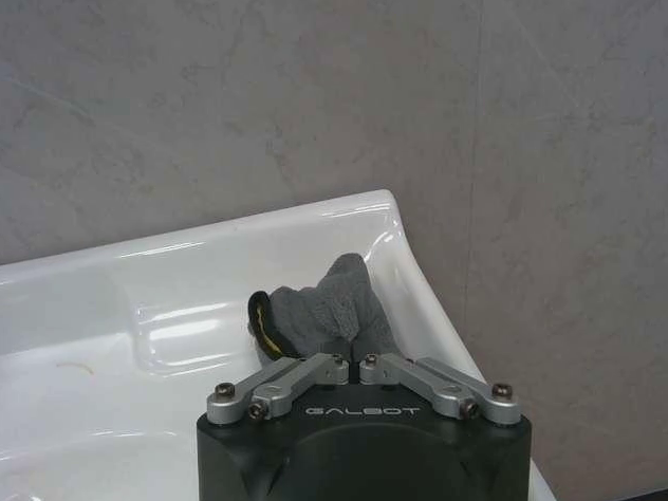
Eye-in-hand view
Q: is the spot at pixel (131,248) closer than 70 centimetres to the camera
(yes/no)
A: Yes
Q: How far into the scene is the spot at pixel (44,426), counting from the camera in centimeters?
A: 27.1
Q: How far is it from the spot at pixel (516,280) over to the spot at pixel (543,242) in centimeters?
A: 4.8
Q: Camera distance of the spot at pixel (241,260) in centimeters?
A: 31.5
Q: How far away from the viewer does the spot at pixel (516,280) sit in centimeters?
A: 42.9
